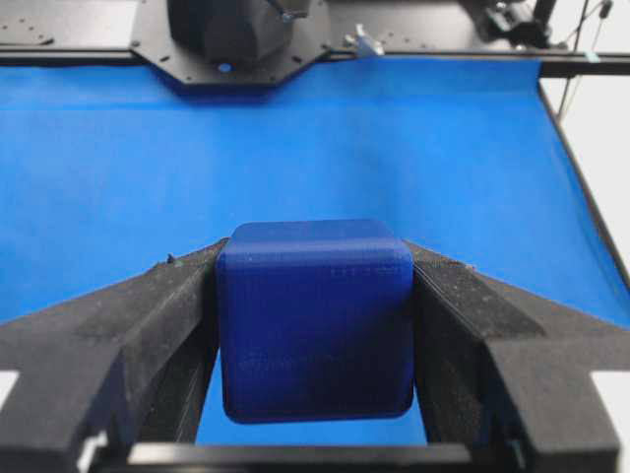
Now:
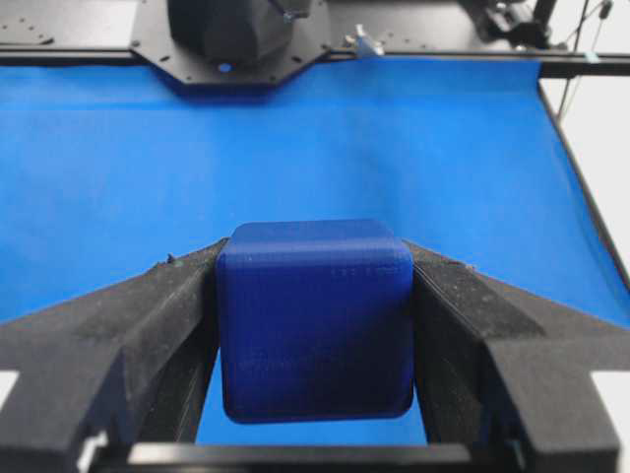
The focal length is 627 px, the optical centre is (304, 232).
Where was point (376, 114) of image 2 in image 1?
[376, 114]
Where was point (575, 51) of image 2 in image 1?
[575, 51]
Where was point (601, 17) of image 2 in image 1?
[601, 16]
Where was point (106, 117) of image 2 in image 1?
[106, 117]
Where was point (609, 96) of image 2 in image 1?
[610, 95]
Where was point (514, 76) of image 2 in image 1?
[514, 76]
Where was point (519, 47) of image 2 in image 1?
[519, 47]
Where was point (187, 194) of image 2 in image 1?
[186, 194]
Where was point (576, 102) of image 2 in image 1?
[576, 102]
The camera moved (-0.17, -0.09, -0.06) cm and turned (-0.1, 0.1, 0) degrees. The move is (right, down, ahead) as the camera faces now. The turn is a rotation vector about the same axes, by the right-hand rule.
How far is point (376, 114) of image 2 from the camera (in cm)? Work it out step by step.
Match in image 1: (376, 114)
Lens distortion: small
With the camera's turn undone = (376, 114) rotated by (0.1, -0.1, 0) degrees = (375, 113)
Shift in x = 375 - 376 = -1 px, too small to triangulate
Estimated depth ~ 59.1 cm
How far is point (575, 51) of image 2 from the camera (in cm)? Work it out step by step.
Match in image 1: (575, 51)
Lens distortion: small
With the camera's turn undone = (575, 51) rotated by (0.1, -0.1, 0) degrees = (574, 50)
Shift in x = 574 - 575 = -1 px, too small to triangulate
Estimated depth ~ 64.9 cm
